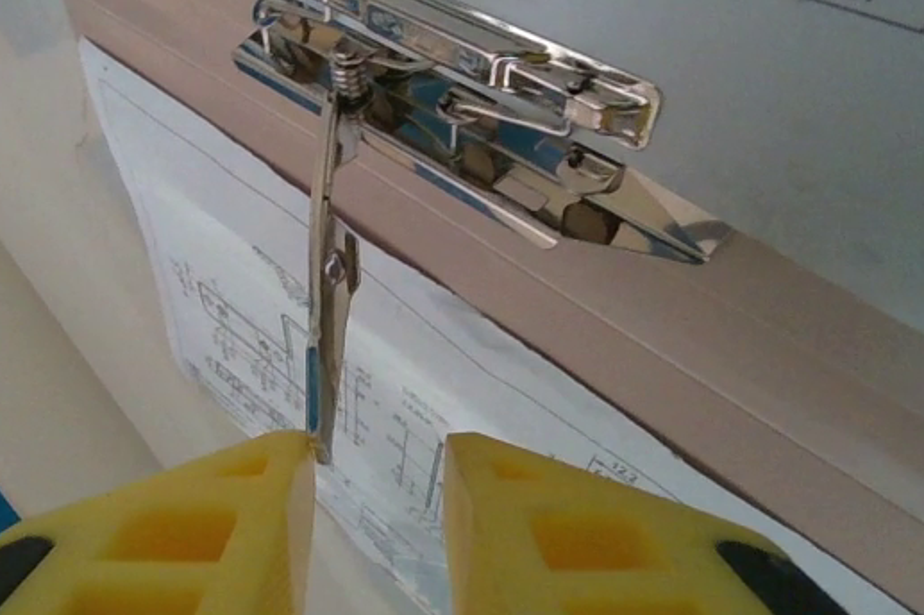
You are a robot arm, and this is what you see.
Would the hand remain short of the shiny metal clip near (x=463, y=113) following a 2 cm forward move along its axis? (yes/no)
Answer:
yes
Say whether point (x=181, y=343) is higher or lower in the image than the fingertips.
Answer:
higher
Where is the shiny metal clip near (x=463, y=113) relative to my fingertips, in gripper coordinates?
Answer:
1.4 cm right, 3.4 cm up, 4.5 cm forward
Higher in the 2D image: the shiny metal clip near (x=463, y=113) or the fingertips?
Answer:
the shiny metal clip near (x=463, y=113)
